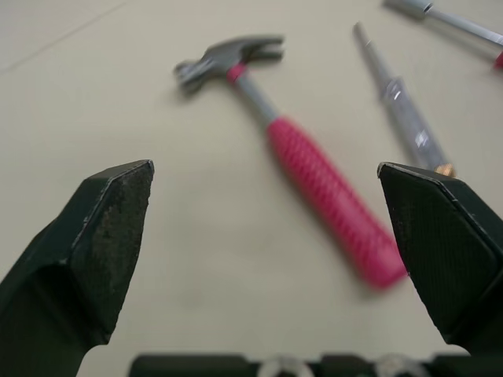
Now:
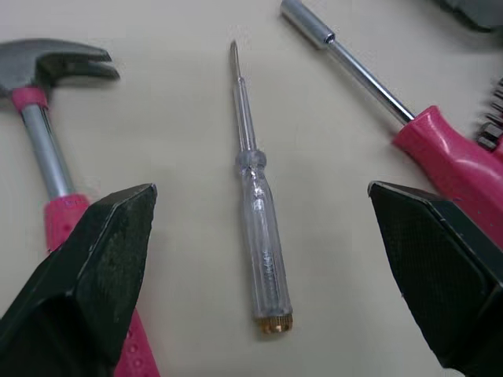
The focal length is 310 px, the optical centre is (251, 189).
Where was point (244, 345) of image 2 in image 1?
hidden
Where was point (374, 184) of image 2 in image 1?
on the gripper
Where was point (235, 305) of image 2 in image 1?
hidden
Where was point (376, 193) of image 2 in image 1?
on the gripper
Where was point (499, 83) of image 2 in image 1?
out of view
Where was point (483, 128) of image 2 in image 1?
out of view
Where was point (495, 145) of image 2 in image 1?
out of view
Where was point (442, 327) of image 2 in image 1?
on the gripper
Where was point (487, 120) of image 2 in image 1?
out of view
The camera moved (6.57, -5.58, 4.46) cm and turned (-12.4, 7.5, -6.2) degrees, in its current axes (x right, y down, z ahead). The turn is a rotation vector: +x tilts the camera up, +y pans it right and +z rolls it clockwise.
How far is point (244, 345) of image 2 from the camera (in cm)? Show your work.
Match in image 1: hidden, so can't triangulate
Estimated depth: about 11.3 cm
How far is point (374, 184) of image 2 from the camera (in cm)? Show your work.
Match in image 1: it moves with the camera, so can't triangulate
Estimated depth: about 9.8 cm
